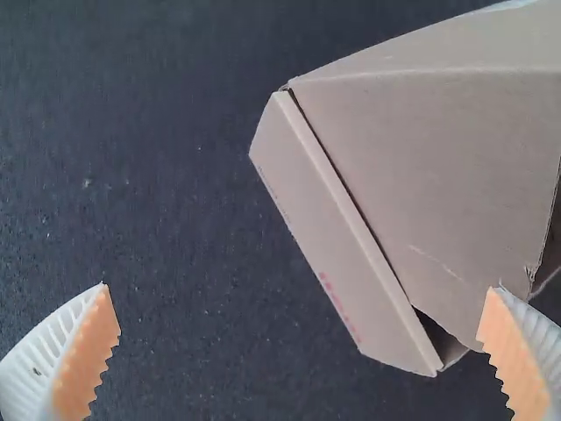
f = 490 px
In this picture, how far from the camera is the raised lid @ 420,175? Reply in plain English. Answer: Maybe 13.4 centimetres.
So how far away from us is the point at 181,191 in this picture? Reply in plain English. Answer: 25.1 centimetres.
What's the depth to the point at 364,315? Reply in plain English. Answer: Close to 21.7 centimetres.
For the point at 421,257 and the point at 211,42, which is farther from the camera? Reply in plain English. Answer: The point at 211,42.
